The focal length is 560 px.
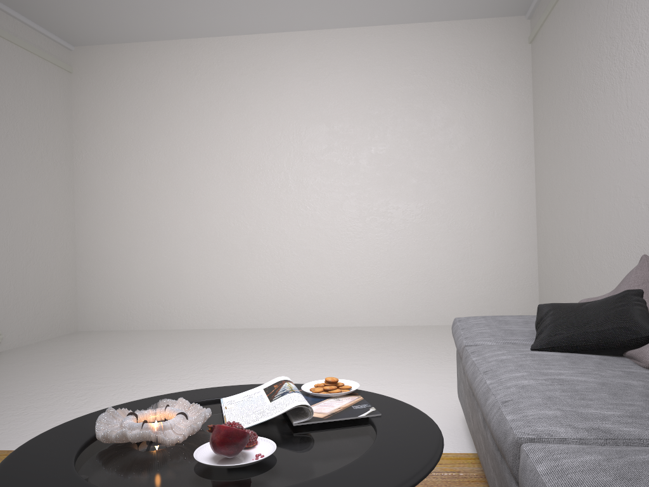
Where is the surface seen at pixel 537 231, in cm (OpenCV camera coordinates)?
(197, -13, 581)

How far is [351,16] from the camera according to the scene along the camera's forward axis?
575 centimetres

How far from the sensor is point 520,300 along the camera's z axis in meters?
5.87

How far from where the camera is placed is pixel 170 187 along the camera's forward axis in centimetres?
624

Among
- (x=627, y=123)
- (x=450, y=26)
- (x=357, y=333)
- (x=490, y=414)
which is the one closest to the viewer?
(x=490, y=414)

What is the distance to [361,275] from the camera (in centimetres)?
603

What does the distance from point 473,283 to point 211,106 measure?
3.44 meters

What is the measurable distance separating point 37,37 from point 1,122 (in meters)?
1.15

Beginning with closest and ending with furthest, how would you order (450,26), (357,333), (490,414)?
(490,414) < (357,333) < (450,26)

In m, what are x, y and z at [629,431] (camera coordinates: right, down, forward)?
(0.64, 0.42, 1.26)

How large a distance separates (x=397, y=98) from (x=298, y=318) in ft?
8.50

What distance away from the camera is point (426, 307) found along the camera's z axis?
596cm

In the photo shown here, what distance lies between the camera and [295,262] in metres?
6.10

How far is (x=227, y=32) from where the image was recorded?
6057mm

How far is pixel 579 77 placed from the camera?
4.32 metres

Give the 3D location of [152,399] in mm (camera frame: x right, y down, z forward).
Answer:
(-552, 440, 1595)

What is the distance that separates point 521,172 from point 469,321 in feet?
11.9

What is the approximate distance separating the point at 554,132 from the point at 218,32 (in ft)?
11.9

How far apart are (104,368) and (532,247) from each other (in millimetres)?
4197

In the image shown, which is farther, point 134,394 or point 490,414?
point 134,394

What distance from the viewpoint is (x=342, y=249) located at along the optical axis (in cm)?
605

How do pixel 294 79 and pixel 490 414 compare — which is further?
pixel 294 79

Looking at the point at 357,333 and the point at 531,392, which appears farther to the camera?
the point at 357,333
